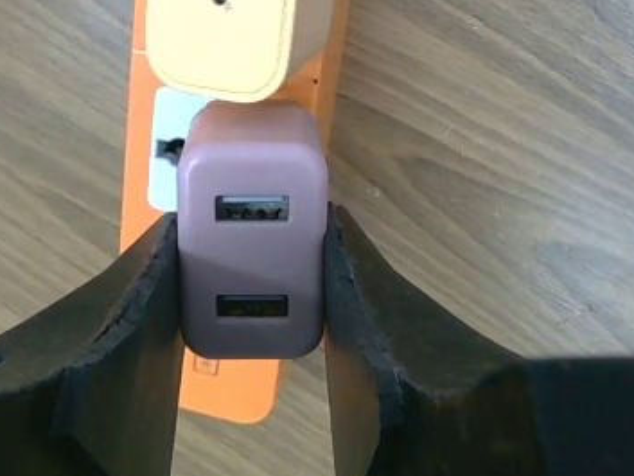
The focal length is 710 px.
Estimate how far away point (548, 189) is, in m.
0.20
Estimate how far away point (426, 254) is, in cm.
21.1
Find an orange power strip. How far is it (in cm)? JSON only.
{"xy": [245, 399], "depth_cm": 4.0}
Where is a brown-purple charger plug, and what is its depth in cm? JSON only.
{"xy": [252, 166], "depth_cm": 12.0}
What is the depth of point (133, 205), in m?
0.19
